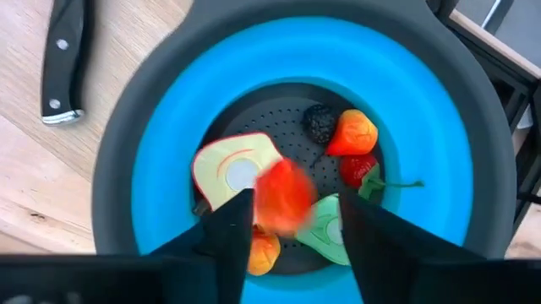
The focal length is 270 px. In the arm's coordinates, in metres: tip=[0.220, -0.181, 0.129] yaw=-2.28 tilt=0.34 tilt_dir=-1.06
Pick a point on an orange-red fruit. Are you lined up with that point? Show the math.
Orange-red fruit: pixel (353, 139)
Spot straight below the gripper: (271, 174)
Error right in the image ≈ 0.054 m
Error up in the image ≈ 0.025 m
Image right, in the arm's axes = (cos(yaw), sin(yaw)) = (cos(-2.28), sin(-2.28)) = (-0.651, -0.759)
Image up, in the arm's axes = (-sin(yaw), cos(yaw)) = (0.759, -0.651)
Move = error right × image right + error up × image up = 0.054 × (-0.651, -0.759) + 0.025 × (0.759, -0.651) = (-0.016, -0.057) m
New position = tip + move = (0.220, -0.181) + (-0.016, -0.057) = (0.204, -0.238) m
Distance to move = √((-0.016)² + (-0.057)²) = 0.059 m
Lined up (within 0.02 m)? 0.059 ≥ 0.02, so no
